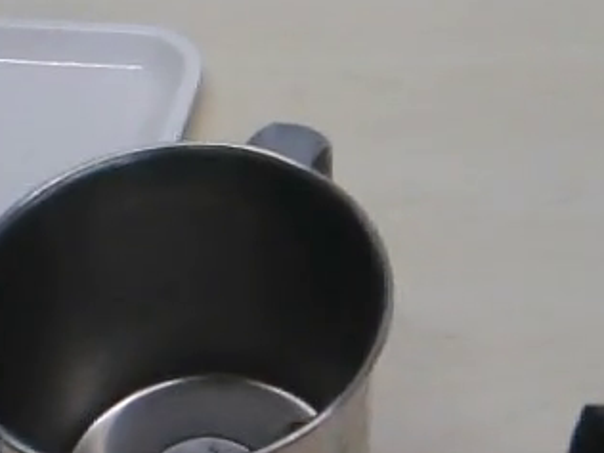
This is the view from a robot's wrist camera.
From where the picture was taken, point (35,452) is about 14.3 cm away.
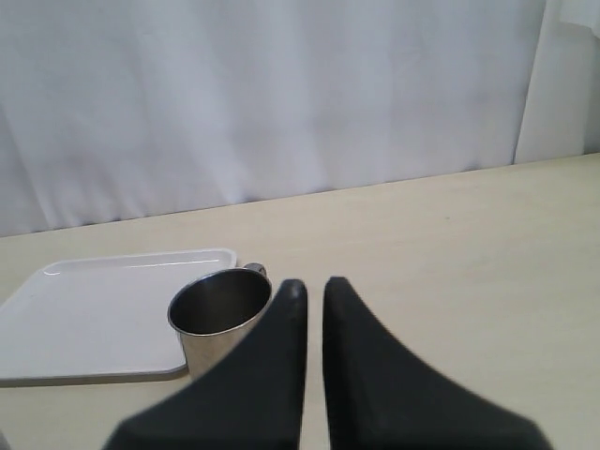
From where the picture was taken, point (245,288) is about 40.3 cm away.
